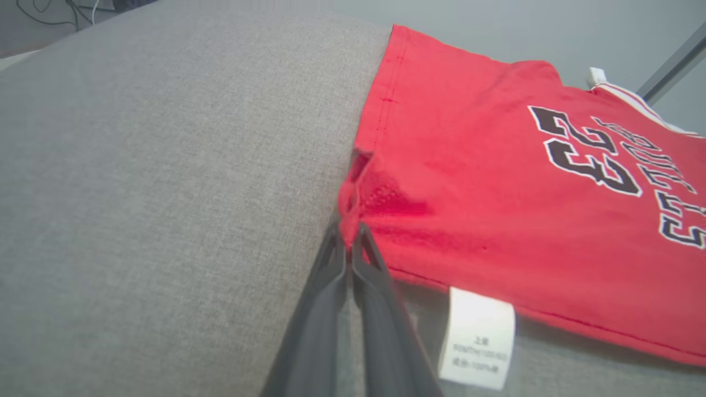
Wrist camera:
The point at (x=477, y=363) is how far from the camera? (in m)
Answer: 0.094 meters
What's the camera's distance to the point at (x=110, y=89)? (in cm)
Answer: 17.2 centimeters
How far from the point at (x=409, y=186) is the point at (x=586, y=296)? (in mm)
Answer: 101 millimeters
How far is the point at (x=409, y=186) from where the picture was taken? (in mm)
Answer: 142 millimeters
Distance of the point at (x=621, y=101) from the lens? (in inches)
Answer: 12.0 inches
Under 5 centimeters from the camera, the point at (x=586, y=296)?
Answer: No
